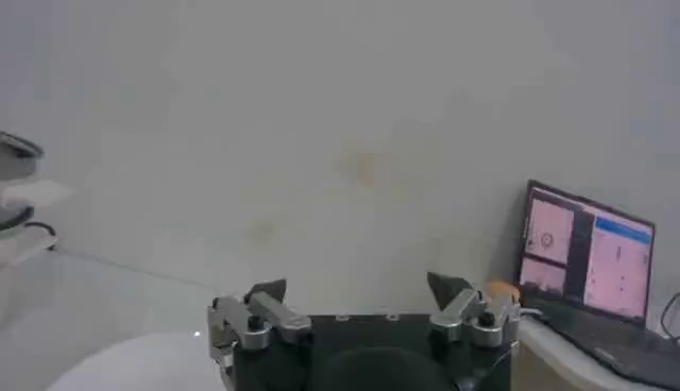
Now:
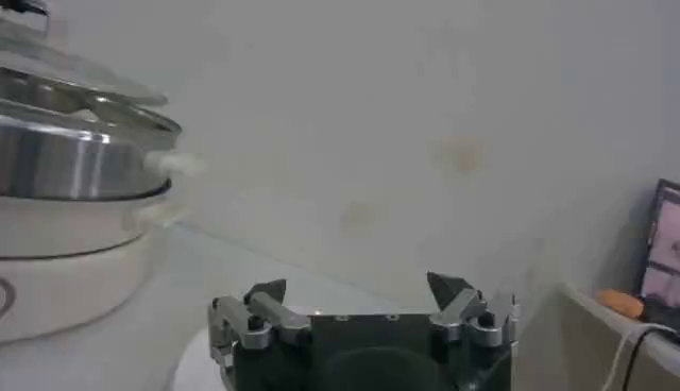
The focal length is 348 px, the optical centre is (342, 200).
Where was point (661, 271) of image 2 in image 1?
[534, 260]
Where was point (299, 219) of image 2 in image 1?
[201, 237]
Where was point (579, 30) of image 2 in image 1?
[454, 50]
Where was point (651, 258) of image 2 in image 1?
[527, 250]
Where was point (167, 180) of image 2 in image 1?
[27, 210]
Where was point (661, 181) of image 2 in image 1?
[531, 181]
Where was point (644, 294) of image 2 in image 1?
[522, 282]
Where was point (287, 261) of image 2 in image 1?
[192, 282]
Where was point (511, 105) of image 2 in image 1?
[401, 118]
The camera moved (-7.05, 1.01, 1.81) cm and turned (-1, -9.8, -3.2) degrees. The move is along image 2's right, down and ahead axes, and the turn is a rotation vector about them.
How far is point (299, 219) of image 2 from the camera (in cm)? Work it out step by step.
Same point in image 1: (201, 237)
Lens distortion: small
With the camera's turn undone = (201, 237) rotated by (1, 9.8, 3.2) degrees = (265, 223)
Shift in x = 265 - 299 = -34 px
Pixels from centre = 265 - 342 = -77 px
Depth = (focal length * move right - pixels from centre * move ahead) / shift = (348 * (-7.05) - (-77) * 1.81) / (-34) = (-2453.4 - (-139.37)) / (-34) = -2314.03 / (-34) = 68.1 cm
